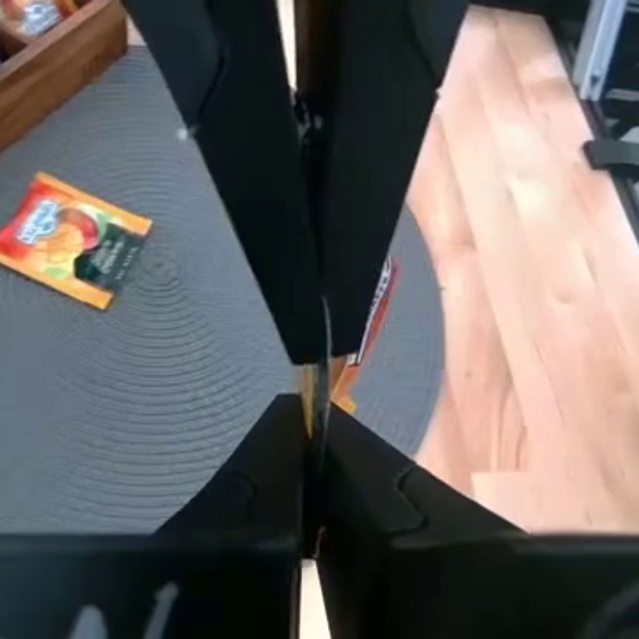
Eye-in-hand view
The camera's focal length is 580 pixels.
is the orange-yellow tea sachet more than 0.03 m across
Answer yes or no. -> Yes.
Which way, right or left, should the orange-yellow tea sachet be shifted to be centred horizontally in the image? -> right
